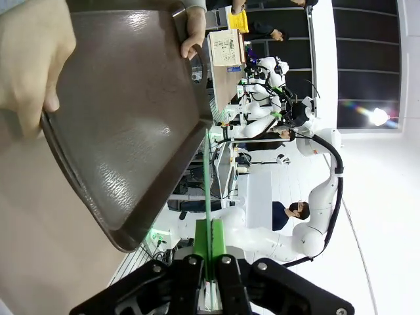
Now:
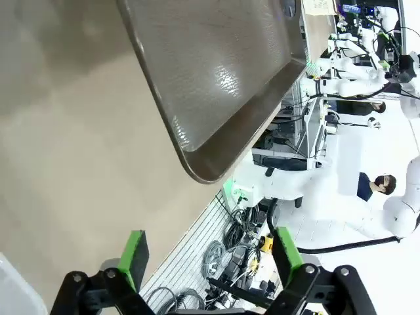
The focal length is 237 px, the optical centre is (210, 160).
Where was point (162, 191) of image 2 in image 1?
[93, 238]
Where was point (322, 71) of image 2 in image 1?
[231, 117]
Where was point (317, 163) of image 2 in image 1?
[231, 202]
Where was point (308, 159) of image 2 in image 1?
[222, 199]
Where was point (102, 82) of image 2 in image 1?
[44, 149]
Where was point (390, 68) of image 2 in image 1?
[282, 117]
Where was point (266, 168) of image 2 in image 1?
[179, 213]
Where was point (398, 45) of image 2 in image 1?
[291, 95]
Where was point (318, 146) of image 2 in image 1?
[231, 187]
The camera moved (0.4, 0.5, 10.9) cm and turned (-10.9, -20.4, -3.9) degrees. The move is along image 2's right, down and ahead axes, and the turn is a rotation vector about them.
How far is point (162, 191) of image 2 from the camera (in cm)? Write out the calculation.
Match in image 1: (93, 238)
Lens distortion: too large to triangulate
Depth ≈ 43.4 cm
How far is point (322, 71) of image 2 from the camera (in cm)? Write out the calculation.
Match in image 1: (231, 117)
Lens distortion: too large to triangulate
Depth ≈ 224.0 cm
